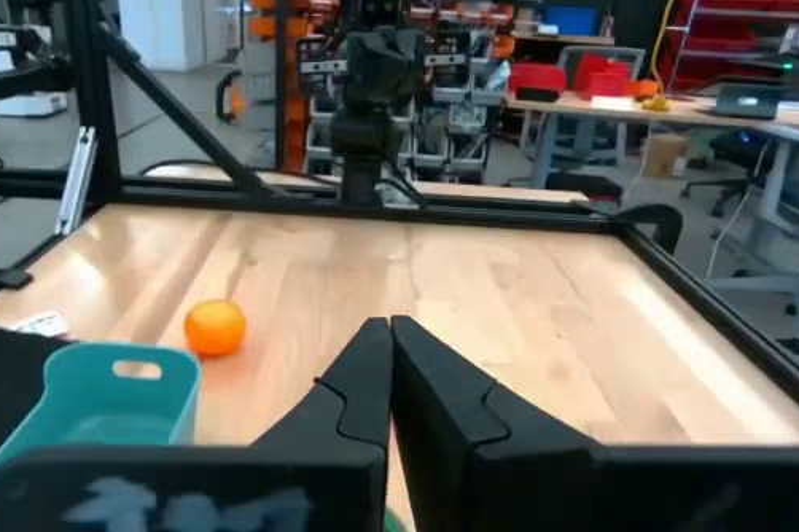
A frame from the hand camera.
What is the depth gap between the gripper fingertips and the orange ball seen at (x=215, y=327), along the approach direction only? Approximately 28.2 cm
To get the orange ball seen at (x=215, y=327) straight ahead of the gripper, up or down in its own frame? Down
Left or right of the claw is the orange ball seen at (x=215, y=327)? Left
